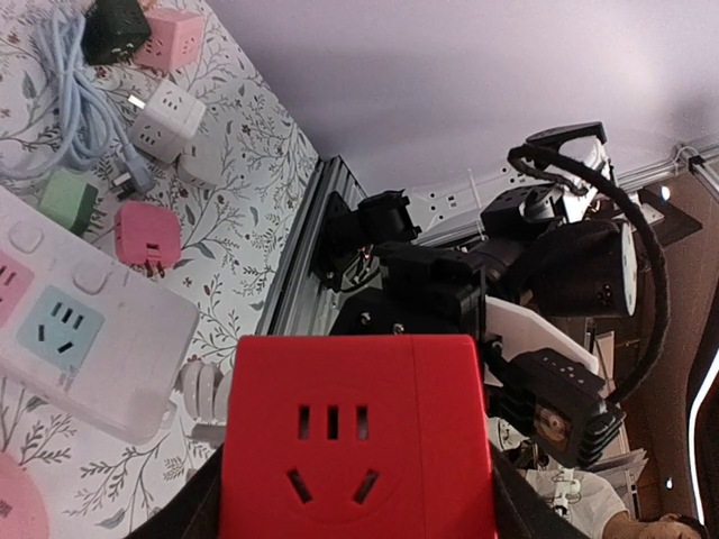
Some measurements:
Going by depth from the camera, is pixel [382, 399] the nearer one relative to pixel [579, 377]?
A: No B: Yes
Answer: B
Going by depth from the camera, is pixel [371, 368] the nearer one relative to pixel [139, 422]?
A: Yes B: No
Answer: A
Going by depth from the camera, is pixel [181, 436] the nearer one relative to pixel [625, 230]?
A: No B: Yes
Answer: A
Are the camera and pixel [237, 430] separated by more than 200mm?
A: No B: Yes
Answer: A
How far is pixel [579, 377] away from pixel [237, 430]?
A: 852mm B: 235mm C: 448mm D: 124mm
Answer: D
